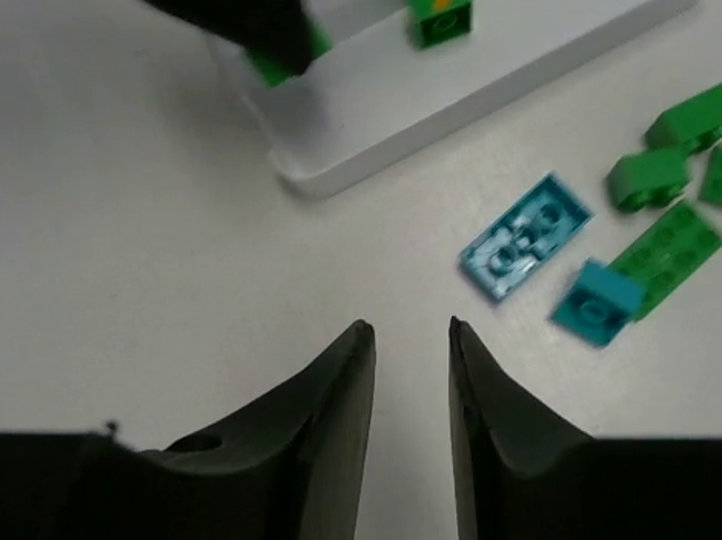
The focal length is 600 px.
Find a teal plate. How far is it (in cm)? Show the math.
Position in the image: (526, 238)
Endpoints: (502, 215), (544, 261)
Size in the image = sqrt((544 - 502)^2 + (261 - 215)^2) = 62 px
Real size ≈ 3.1 cm
Depth = focal length * real size / size in the image = 600 * 3.1 / 62 = 30.0 cm
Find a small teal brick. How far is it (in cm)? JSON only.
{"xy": [598, 306], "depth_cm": 29.0}
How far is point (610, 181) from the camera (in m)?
0.32
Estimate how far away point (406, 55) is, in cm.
34.2
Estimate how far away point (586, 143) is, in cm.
33.1
